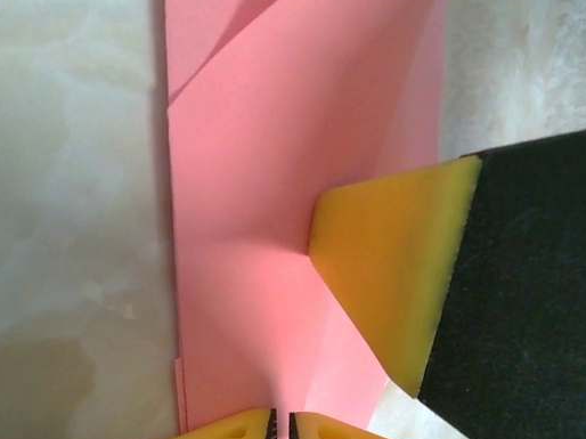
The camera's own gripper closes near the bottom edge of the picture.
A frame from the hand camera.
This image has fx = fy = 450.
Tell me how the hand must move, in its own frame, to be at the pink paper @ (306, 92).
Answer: 0.004 m to the right, 0.064 m up, 0.027 m forward.
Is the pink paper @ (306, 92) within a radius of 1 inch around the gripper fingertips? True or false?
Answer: False.
